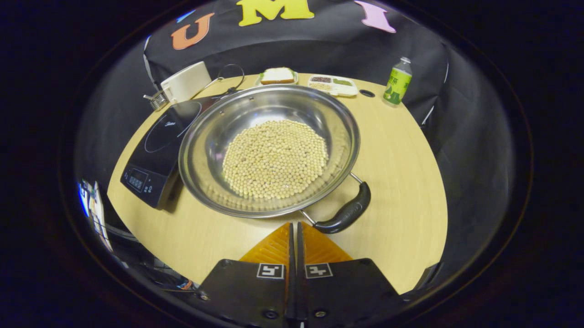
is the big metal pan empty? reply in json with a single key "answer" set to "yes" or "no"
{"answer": "no"}
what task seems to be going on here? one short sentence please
a gripper seems to be working with a metal pan of small round beige pieces, maybe for a cooking task.
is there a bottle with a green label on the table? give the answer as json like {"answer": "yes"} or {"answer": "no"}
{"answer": "yes"}
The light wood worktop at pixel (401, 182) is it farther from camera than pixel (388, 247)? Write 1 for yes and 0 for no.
1
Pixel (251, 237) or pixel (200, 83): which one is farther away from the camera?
pixel (200, 83)
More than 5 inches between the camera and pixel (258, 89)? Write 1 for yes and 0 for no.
1
